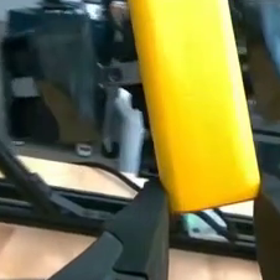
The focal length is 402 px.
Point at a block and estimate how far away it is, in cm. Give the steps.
Position in the image: (182, 51)
Edges: (139, 65), (235, 47)
Apparent size = sqrt((235 - 139)**2 + (65 - 47)**2) = 98 px
Real size ~ 2.5 cm
Depth = focal length * real size / apparent size = 402 * 2.5 / 98 = 10.3 cm
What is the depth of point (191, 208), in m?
0.100
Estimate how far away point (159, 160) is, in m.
0.101
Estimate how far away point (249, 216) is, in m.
0.087
